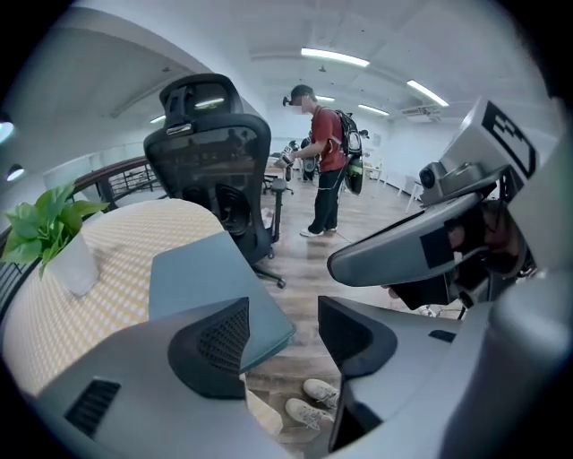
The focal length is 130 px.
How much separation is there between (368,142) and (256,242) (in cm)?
574.3

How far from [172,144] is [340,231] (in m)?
1.782

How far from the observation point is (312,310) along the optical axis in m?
0.845

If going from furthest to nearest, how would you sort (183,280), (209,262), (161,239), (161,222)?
(161,222) > (161,239) > (209,262) > (183,280)

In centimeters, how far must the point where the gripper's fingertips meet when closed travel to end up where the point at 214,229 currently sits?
25.0

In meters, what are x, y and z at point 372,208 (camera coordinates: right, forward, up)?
(1.767, 2.449, 0.450)

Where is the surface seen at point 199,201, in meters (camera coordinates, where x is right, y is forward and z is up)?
(-0.383, 0.533, 0.130)

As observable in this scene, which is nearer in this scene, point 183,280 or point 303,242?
point 183,280

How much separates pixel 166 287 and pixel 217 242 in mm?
109

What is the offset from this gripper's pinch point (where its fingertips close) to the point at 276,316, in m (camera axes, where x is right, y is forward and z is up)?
(-0.018, 0.022, -0.039)

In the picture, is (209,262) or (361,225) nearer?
(209,262)

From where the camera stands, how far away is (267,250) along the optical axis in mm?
670

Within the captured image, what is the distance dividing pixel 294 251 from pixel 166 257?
4.001 ft

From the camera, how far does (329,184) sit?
1.249 meters

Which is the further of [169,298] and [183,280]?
[183,280]

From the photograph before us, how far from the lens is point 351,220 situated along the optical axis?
1984 millimetres

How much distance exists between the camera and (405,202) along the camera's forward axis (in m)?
2.959

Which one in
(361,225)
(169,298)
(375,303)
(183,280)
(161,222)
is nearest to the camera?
(169,298)

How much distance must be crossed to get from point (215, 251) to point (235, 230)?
420 millimetres

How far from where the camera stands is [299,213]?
210.4 cm

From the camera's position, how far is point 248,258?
2.104ft

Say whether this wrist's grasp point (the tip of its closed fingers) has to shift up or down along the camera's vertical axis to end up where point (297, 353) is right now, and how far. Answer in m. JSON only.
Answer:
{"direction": "down", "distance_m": 0.660}

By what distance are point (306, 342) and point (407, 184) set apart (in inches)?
190.35

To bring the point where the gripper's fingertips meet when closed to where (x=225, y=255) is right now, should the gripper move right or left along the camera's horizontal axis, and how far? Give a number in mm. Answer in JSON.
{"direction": "left", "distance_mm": 104}

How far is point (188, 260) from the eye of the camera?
0.605ft

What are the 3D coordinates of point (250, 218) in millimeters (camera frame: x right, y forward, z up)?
(-158, 588, 55)

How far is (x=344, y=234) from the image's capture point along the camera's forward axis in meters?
1.648
